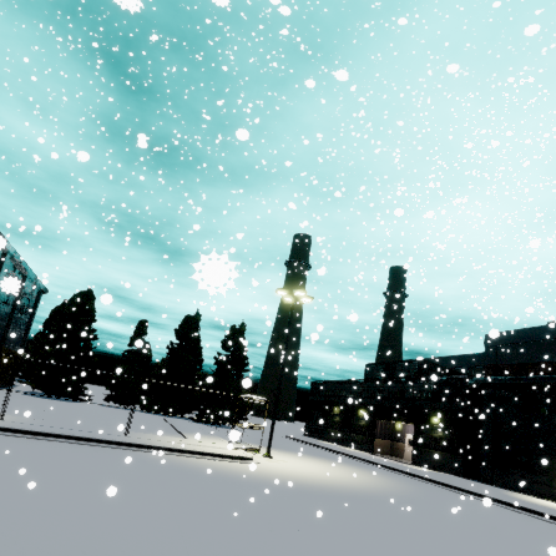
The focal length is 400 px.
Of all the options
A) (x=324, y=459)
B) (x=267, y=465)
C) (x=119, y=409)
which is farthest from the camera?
(x=119, y=409)

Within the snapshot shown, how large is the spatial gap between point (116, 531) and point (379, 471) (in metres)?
21.7

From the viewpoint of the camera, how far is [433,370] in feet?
135

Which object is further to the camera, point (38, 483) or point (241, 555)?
point (38, 483)

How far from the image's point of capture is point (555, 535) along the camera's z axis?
523 inches

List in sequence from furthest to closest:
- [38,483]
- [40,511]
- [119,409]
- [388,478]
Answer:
[119,409]
[388,478]
[38,483]
[40,511]

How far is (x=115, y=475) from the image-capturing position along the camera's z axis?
1201 cm

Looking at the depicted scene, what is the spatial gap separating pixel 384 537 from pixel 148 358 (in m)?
57.4

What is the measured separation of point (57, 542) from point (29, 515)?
1.58m

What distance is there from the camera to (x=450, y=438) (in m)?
30.6

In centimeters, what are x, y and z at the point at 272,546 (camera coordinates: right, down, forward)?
(-10, 556, 771)

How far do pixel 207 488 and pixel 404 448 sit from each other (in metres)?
31.5

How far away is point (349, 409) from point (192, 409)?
19.4 metres

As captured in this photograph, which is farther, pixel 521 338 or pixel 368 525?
pixel 521 338

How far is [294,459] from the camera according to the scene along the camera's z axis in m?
24.3

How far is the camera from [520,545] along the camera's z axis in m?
11.0

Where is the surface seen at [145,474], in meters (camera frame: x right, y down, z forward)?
(-4.38, 6.60, 12.85)

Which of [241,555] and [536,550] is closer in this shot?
[241,555]

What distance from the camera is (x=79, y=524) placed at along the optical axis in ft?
24.2

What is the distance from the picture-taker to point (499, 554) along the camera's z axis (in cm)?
972

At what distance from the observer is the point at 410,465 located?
108 ft

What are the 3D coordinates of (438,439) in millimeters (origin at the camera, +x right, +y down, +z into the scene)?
(13482, 13705, 31807)

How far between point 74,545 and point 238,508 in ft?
16.4
